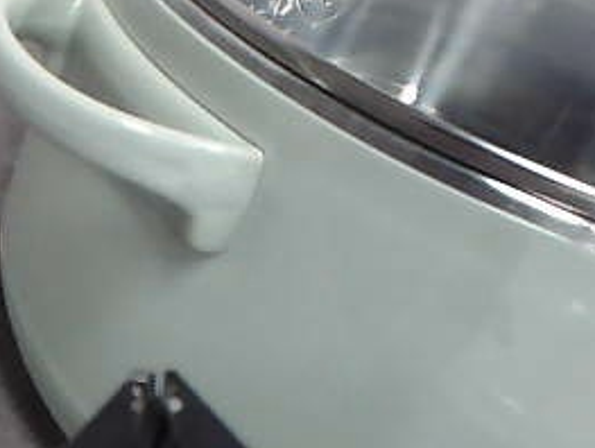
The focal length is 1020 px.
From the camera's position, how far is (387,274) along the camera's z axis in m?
0.20

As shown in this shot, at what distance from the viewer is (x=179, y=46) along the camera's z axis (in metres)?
0.20

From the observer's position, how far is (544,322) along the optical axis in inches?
7.56

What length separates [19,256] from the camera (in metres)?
0.27

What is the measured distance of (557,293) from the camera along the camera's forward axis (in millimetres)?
189

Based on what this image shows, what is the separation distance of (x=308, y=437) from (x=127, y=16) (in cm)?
9.7

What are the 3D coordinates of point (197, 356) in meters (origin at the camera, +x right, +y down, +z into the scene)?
(-0.021, 0.029, 0.222)

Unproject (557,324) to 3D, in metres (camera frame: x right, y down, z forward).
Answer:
(0.046, 0.018, 0.192)

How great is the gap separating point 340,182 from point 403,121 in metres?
0.02

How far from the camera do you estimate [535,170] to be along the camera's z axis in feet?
0.59

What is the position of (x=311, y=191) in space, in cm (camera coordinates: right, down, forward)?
(0.2, -0.6, 19.6)

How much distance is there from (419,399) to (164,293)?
2.31 inches

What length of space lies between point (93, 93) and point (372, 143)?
6.9 centimetres

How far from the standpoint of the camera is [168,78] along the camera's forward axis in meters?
0.21

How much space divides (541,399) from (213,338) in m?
0.07

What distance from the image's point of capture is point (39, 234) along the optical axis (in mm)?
257

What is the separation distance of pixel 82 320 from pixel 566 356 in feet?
0.37

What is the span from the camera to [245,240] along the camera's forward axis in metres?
0.21
